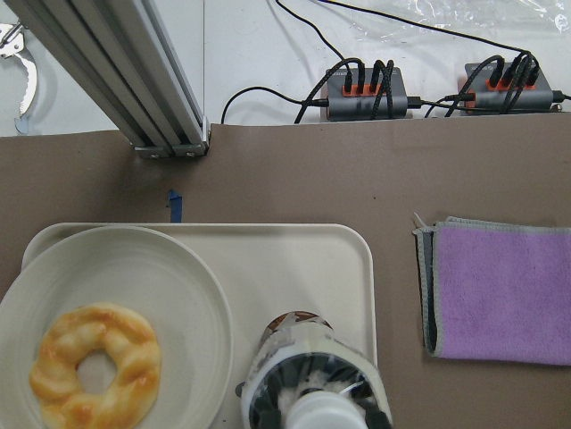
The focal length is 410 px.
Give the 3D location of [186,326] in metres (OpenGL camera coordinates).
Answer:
(-0.086, -0.097, -0.353)

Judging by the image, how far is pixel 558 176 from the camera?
391 millimetres

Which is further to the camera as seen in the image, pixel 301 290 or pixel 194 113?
pixel 301 290

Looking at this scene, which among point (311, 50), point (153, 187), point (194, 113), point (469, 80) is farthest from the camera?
point (311, 50)

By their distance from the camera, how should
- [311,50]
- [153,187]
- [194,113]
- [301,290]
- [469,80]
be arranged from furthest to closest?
[311,50]
[469,80]
[153,187]
[301,290]
[194,113]

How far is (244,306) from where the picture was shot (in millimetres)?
362

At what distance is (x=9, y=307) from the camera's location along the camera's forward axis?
0.338 meters

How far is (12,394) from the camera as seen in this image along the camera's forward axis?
0.328 metres

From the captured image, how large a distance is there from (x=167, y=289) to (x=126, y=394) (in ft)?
0.285

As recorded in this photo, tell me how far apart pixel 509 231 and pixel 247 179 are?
24.2 centimetres

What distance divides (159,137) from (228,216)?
9.3 cm

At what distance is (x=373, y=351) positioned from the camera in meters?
0.349

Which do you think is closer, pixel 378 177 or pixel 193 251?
pixel 193 251

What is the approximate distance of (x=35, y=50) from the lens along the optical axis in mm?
539

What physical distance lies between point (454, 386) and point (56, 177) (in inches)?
15.97

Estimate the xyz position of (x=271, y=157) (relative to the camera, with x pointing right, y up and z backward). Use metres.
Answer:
(-0.014, 0.053, -0.397)

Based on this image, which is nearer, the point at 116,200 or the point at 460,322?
the point at 460,322

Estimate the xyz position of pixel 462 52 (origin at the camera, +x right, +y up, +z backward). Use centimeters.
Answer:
(23.0, 21.0, -53.8)

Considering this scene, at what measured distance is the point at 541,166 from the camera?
394 mm

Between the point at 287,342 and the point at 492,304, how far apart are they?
224mm

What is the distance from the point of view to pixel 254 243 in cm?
37.5

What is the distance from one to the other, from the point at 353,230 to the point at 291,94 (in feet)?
0.751

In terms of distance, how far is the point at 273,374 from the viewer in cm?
19.0
